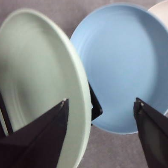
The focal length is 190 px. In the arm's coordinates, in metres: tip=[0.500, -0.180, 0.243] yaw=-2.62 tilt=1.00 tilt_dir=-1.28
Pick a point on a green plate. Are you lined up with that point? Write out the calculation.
Green plate: at (34, 78)
Going straight down, the gripper lands at: (83, 126)
Gap right in the image ≈ -0.050 m
Gap up in the image ≈ 0.077 m
Image right, in the arm's axes = (cos(yaw), sin(yaw)) = (cos(-2.62), sin(-2.62)) = (-0.867, -0.498)
Image up, in the arm's axes = (-sin(yaw), cos(yaw)) = (0.498, -0.867)
Move = gap right · image right + gap up · image up = -0.050 · (-0.867, -0.498) + 0.077 · (0.498, -0.867) = (0.082, -0.042) m
Goal = tip + move = (0.500, -0.180) + (0.082, -0.042) = (0.582, -0.222) m
Length of the move = √(0.082² + (-0.042)²) = 0.092 m
Lined up (within 0.02 m)? 0.092 ≥ 0.02, so no
